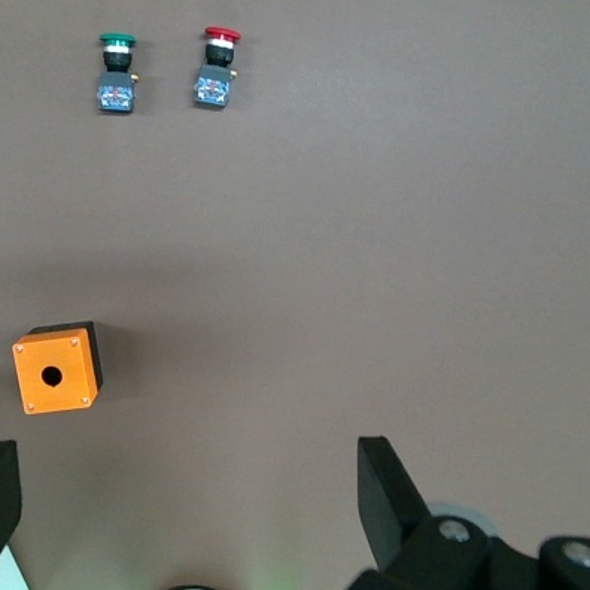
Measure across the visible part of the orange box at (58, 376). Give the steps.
True size ~ 8.9 cm
Edges: (51, 327), (64, 409)
Size in the image = sqrt((64 - 51)**2 + (409 - 327)**2) = 83 px
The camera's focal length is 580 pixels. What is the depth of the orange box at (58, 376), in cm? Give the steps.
Distance from the camera = focal length * true size / size in the image = 580 * 8.9 / 83 = 62.2 cm
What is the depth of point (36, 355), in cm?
60.0
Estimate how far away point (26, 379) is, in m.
0.605
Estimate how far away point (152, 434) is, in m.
0.679
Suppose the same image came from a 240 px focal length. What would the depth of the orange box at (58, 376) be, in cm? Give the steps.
Distance from the camera = focal length * true size / size in the image = 240 * 8.9 / 83 = 25.7 cm
